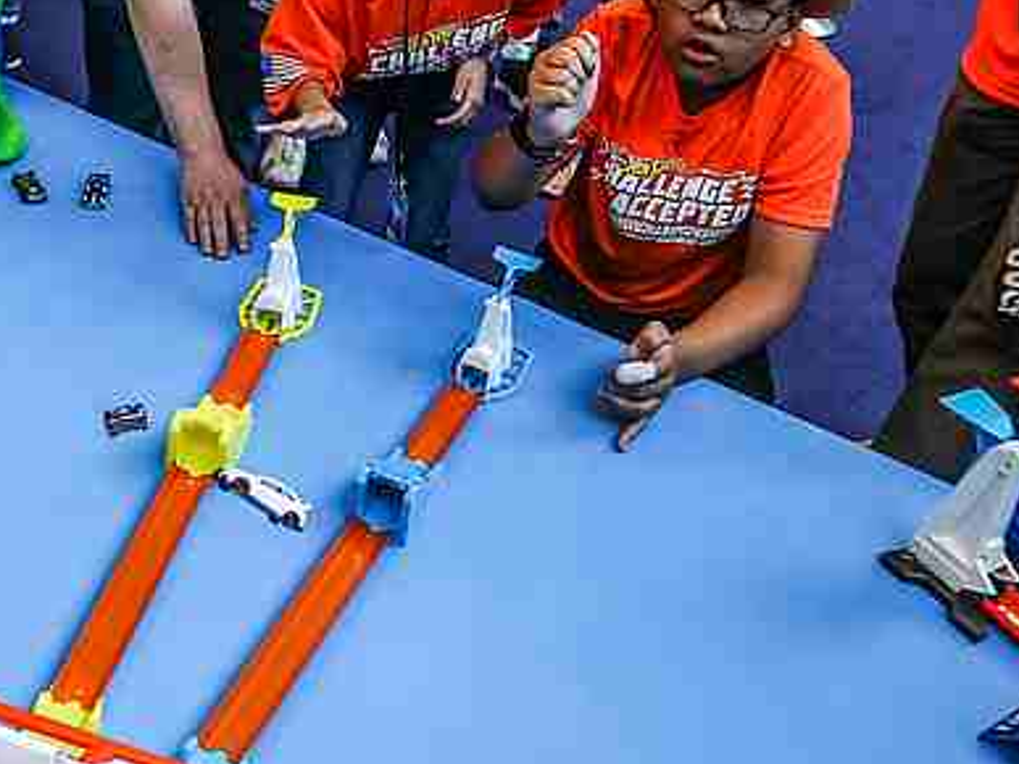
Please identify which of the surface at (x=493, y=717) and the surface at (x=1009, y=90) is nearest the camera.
surface at (x=493, y=717)
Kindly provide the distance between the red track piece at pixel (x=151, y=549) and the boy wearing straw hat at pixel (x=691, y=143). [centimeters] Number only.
76.7
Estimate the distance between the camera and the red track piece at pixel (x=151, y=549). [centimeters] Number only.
113.5
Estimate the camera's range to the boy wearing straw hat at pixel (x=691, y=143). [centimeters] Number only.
156.8
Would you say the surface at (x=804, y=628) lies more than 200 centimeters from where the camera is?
no
